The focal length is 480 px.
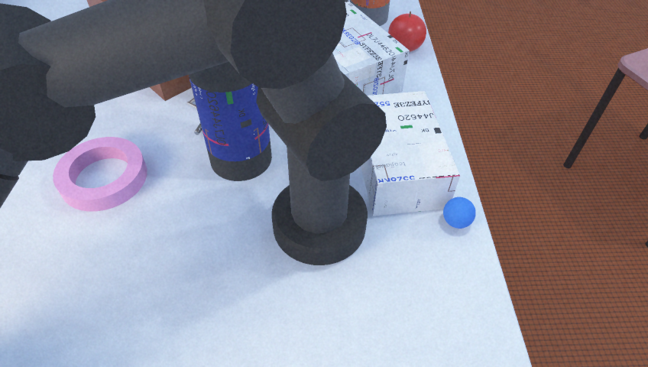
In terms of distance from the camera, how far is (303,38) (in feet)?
1.106

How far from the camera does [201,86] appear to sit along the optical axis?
1.813 ft

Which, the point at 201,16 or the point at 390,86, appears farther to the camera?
the point at 390,86

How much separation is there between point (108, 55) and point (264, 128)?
294mm

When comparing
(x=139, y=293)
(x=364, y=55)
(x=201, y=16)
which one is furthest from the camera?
(x=364, y=55)

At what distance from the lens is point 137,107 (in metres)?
0.767

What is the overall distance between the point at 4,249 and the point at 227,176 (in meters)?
0.284

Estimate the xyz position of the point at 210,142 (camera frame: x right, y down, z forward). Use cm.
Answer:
(-14.7, -5.3, 62.6)

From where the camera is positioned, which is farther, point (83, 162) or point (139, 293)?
point (83, 162)

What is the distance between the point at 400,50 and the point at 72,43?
49.7 cm

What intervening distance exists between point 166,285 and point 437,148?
37.1 cm

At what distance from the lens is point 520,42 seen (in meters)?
2.306

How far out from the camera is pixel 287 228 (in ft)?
1.890

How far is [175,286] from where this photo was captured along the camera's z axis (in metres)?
0.564

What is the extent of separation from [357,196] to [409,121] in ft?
0.437

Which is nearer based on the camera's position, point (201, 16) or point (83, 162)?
point (201, 16)

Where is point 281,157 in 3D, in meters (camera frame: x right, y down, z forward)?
(-0.061, -0.037, 0.699)

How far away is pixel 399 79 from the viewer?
771 mm

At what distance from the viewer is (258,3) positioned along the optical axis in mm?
299

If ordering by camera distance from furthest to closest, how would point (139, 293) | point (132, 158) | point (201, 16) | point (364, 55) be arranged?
point (364, 55)
point (132, 158)
point (139, 293)
point (201, 16)

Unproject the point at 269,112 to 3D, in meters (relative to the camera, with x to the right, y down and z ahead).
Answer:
(-0.053, -0.069, 0.467)

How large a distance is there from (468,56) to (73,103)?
2.106 meters

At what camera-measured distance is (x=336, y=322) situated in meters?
0.537
